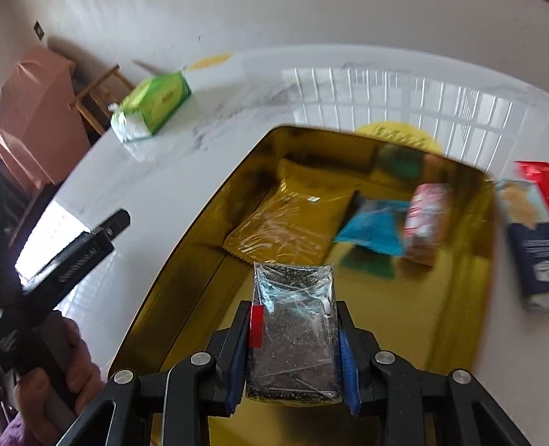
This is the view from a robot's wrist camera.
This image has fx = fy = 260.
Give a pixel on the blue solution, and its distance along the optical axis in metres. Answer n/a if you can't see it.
n/a
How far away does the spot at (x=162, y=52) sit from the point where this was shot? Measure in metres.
Maybe 1.179 meters.
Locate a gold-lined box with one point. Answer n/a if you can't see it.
(x=191, y=246)
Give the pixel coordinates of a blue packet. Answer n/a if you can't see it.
(x=373, y=229)
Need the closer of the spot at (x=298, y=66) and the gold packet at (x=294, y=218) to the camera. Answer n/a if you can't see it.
It looks like the gold packet at (x=294, y=218) is nearer.
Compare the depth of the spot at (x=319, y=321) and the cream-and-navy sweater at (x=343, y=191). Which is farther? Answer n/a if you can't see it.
n/a
